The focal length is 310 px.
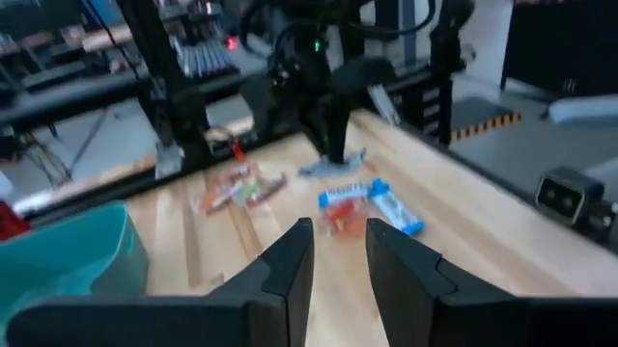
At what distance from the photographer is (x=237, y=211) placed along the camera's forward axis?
18.97 inches

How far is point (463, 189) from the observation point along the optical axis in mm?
413

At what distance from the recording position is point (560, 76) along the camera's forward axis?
1.982m

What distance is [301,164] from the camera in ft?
1.811

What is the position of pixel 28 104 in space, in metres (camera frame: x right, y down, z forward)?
(-0.729, -0.185, 0.796)

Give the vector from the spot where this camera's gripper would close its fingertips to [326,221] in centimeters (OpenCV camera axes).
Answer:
(1.0, 4.1, 31.1)

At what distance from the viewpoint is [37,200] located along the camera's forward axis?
0.635 meters

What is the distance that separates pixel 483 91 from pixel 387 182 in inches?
95.71

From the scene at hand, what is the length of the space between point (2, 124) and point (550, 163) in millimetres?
2189

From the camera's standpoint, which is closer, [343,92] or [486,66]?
[343,92]

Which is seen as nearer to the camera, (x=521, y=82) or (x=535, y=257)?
(x=535, y=257)

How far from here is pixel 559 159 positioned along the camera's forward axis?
162.5cm

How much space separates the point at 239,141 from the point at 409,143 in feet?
1.078

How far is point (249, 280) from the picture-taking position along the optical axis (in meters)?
0.063

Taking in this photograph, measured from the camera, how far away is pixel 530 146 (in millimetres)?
1767

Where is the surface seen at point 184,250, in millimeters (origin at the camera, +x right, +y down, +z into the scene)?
(-177, 103, 435)

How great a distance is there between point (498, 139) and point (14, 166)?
4.430 metres

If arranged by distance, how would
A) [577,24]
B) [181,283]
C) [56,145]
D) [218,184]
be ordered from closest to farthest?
1. [181,283]
2. [218,184]
3. [577,24]
4. [56,145]

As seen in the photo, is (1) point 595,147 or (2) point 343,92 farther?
(1) point 595,147

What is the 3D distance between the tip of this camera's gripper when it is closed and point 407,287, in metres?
0.042

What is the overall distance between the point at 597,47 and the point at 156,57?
90.83 inches

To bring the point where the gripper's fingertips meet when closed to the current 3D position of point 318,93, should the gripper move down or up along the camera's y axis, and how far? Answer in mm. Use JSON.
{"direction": "up", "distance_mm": 107}

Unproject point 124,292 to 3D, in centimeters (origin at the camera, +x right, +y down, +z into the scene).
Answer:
(-21.3, 13.2, 35.2)

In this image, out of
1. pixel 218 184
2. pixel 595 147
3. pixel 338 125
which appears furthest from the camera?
pixel 595 147

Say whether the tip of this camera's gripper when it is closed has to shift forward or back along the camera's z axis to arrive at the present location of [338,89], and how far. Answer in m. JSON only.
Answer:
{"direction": "forward", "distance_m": 0.198}

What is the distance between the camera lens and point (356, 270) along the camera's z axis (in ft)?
1.140

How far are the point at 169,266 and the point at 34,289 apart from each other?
191 millimetres
